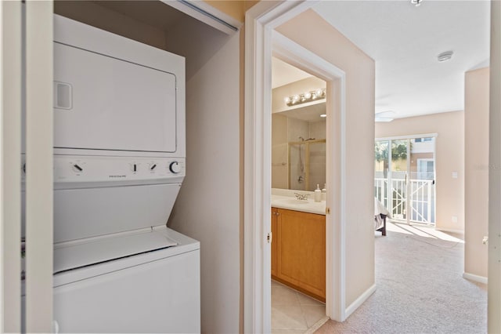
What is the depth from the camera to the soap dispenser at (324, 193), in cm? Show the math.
Edges: (323, 183), (324, 201)
Real size across the line of sight ≈ 20.7 cm
Apparent size = √((324 - 323)² + (201 - 183)²) = 18 px
Focal length ≈ 250 px
Depth = focal length · real size / apparent size = 250 · 20.7 / 18 = 287.5 cm
